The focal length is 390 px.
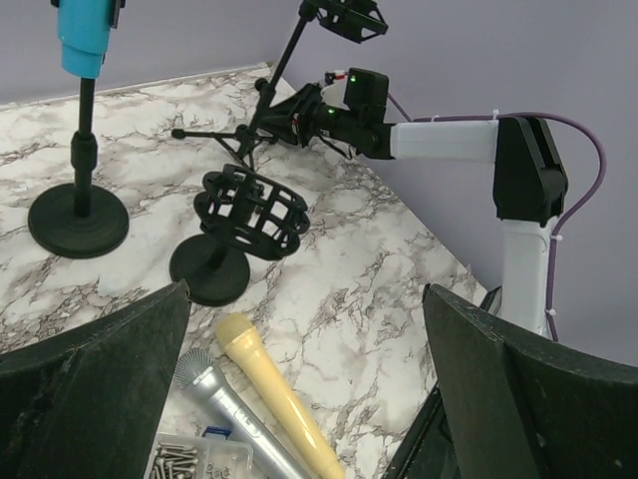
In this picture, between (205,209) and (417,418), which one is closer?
(205,209)

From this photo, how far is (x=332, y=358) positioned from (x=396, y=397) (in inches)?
4.53

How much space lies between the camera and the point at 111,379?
0.095 m

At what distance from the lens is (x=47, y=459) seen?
2.92 inches

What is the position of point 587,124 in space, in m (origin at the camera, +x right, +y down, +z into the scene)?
(0.441, -0.199, 0.639)

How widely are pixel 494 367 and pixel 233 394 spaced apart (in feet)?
1.322

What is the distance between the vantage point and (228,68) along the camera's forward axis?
32.73 inches

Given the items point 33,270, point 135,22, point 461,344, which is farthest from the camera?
point 135,22

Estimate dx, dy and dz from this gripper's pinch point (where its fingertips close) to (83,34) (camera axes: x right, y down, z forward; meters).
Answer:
(-0.160, -0.165, 0.121)

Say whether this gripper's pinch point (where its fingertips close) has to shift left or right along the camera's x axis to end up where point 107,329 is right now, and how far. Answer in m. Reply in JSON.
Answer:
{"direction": "left", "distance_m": 0.048}

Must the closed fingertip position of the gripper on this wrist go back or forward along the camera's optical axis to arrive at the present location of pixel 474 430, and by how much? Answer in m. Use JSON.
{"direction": "back", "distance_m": 0.048}

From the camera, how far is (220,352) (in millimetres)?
491

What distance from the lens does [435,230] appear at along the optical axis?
88.1 cm

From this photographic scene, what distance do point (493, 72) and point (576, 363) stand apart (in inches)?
29.13

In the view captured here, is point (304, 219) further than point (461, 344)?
Yes

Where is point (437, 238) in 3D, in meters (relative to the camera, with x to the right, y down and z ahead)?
(0.262, -0.014, 0.887)

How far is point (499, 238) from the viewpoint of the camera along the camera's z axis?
0.802 m

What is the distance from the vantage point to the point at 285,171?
73.4cm

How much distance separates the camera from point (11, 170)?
0.490 meters

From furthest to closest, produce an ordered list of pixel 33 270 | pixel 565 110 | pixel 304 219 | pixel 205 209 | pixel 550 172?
1. pixel 565 110
2. pixel 550 172
3. pixel 33 270
4. pixel 304 219
5. pixel 205 209

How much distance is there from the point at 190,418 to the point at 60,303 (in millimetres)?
195

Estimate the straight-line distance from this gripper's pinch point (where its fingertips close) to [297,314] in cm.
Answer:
43.7

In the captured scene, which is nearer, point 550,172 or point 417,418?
point 550,172

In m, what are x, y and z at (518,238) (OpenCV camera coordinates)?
(0.253, -0.008, 0.498)

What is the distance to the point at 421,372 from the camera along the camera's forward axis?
62.8 cm

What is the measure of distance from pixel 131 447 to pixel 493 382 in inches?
3.77

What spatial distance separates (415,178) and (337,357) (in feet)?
1.513
